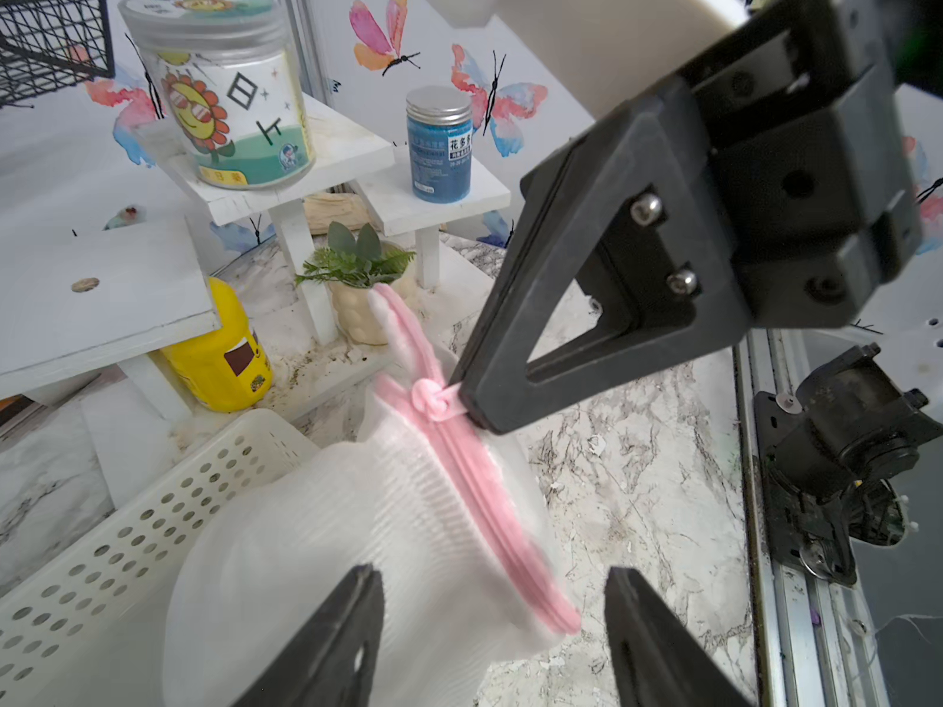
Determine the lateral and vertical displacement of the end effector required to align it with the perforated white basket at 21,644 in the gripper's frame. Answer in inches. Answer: Shift 11.9 in left and 7.0 in down.
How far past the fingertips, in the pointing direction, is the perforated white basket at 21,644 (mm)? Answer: Around 87 mm forward.
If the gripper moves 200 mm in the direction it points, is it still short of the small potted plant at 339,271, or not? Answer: yep
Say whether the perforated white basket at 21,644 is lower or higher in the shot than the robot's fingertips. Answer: In the shot, the perforated white basket at 21,644 appears lower than the robot's fingertips.
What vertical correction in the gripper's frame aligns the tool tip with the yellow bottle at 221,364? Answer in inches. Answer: It's 3.0 in down in the gripper's frame.
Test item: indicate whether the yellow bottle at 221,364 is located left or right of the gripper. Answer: The answer is left.
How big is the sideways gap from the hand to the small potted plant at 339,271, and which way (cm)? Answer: Approximately 15.7 cm left.
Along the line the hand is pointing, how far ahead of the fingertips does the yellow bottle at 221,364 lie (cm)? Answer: Looks like 25.7 cm.
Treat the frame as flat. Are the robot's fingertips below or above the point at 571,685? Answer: The robot's fingertips appear above the point at 571,685 in the frame.
